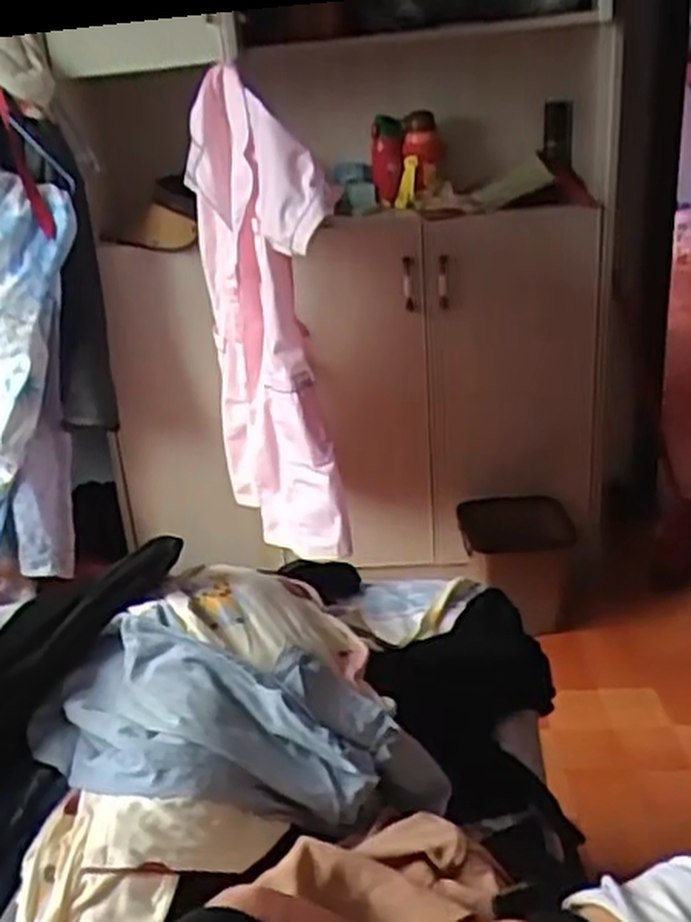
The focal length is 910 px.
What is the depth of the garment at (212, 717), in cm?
83.3
